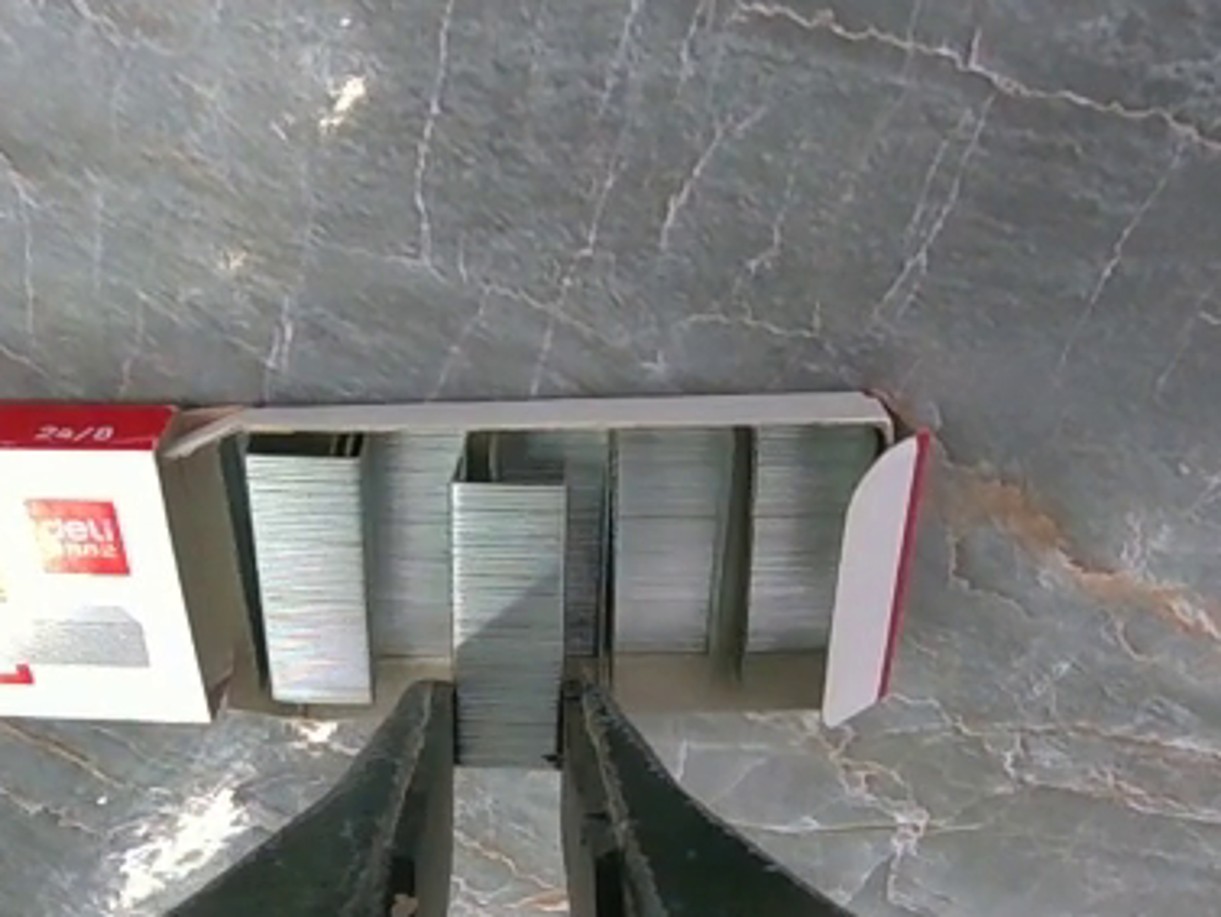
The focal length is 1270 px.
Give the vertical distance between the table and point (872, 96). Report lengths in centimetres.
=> 0.0 centimetres
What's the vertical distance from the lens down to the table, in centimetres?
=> 11.9 centimetres
